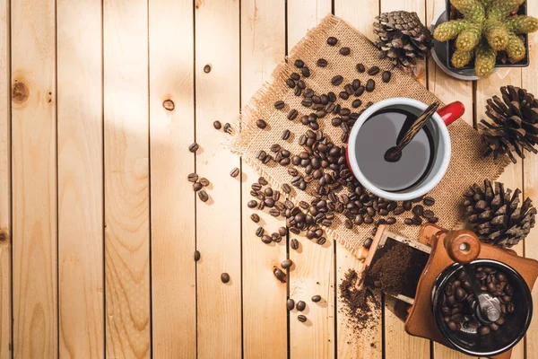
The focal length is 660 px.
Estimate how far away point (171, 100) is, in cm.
60.1
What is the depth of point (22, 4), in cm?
60.5
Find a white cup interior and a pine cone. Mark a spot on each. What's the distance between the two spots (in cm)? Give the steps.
White cup interior: pixel (437, 144), depth ≈ 54.5 cm
Pine cone: pixel (498, 214), depth ≈ 56.1 cm
Difference in the image plane ≈ 8.2 cm
Depth difference = 56.1 - 54.5 = 1.6 cm
Straight-line distance = √(difference in the image plane² + depth difference²) = √(8.2² + 1.6²) = 8.4 cm
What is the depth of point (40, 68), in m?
0.604
